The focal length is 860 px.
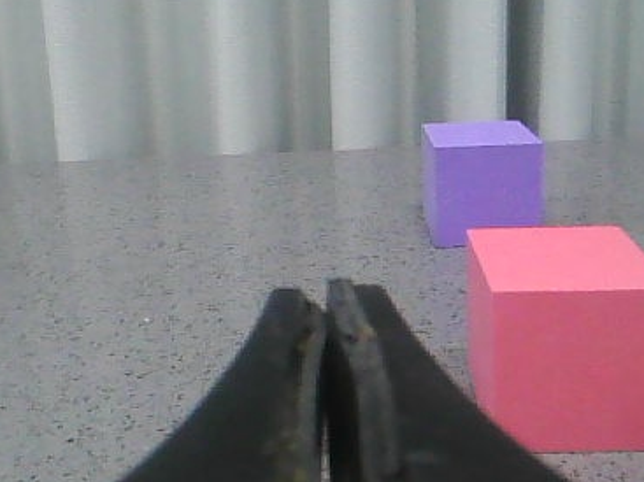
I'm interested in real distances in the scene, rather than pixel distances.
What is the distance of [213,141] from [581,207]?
1.071 ft

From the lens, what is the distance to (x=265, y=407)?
0.287 feet

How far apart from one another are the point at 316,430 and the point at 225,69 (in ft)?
2.063

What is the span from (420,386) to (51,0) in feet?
2.181

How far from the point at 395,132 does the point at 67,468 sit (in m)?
0.482

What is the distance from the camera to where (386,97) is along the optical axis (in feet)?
2.378

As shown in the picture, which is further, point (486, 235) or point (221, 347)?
point (221, 347)

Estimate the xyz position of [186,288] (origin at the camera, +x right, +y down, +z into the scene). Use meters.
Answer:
(-0.071, 0.025, 0.458)

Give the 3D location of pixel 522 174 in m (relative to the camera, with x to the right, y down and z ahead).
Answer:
(0.112, -0.038, 0.483)

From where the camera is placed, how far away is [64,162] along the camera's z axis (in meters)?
0.726

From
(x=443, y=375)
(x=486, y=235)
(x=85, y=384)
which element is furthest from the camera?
(x=85, y=384)

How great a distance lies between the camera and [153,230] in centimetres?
54.8

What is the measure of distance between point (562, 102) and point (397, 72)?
14.1 cm

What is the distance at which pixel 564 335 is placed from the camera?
0.966ft

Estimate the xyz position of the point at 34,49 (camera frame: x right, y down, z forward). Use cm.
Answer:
(-24.3, -16.1, 71.7)

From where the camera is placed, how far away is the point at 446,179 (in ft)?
1.585

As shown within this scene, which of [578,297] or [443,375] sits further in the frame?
[578,297]

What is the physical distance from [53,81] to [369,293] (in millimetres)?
644

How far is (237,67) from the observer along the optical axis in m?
0.700

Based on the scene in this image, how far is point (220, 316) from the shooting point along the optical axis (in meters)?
0.424

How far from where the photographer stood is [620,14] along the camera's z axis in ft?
2.364

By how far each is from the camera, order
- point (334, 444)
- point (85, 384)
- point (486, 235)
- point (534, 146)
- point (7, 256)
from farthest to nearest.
point (7, 256)
point (534, 146)
point (85, 384)
point (486, 235)
point (334, 444)
